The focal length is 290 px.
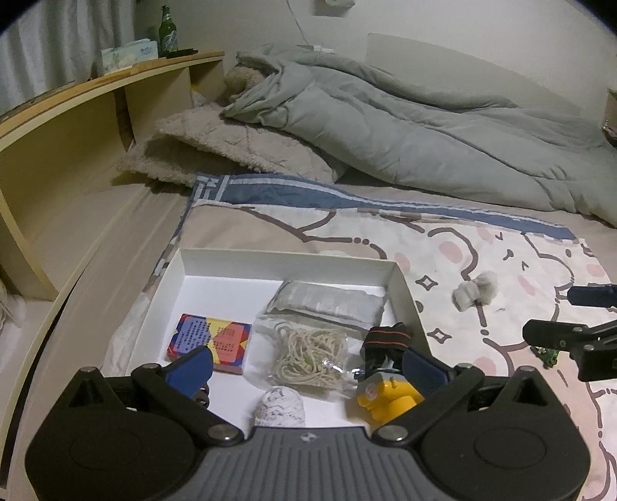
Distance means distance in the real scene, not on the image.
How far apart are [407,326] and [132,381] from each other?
0.337 metres

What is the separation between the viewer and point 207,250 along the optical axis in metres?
0.383

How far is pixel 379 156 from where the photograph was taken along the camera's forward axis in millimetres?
614

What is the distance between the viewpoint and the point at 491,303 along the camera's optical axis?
0.406 m

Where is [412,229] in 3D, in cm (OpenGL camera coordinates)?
(19.4, 9.7, -50.8)

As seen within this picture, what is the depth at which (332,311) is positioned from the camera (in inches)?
14.01

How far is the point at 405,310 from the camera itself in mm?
369

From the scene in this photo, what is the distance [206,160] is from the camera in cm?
56.2

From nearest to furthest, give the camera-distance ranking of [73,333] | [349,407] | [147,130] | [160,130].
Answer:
1. [349,407]
2. [73,333]
3. [160,130]
4. [147,130]

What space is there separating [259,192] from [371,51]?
0.864m

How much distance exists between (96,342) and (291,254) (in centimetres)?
31.2

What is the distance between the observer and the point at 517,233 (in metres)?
0.507

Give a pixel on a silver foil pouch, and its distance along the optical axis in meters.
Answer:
[328,305], 0.361 meters

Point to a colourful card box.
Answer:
(210, 343)

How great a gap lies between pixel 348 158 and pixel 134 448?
676mm

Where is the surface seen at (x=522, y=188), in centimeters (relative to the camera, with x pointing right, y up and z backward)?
(62.1, 27.0, -63.1)

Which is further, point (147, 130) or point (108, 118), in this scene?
point (147, 130)

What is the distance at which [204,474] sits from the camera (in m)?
0.044

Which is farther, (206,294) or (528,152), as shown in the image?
(528,152)
